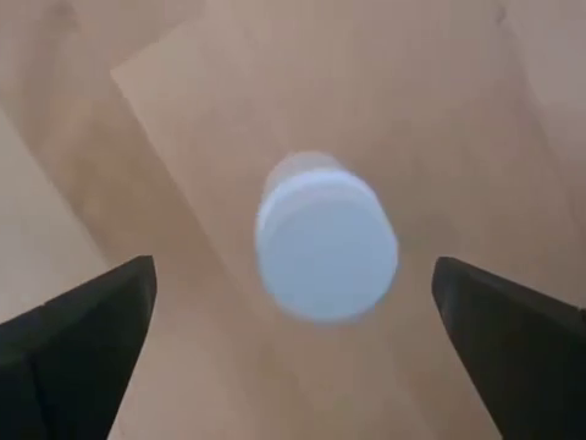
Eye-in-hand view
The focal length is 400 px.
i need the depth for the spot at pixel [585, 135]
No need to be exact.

~17 cm

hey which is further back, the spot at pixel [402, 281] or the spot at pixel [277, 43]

the spot at pixel [402, 281]

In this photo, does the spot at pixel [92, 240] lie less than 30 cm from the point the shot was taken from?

yes

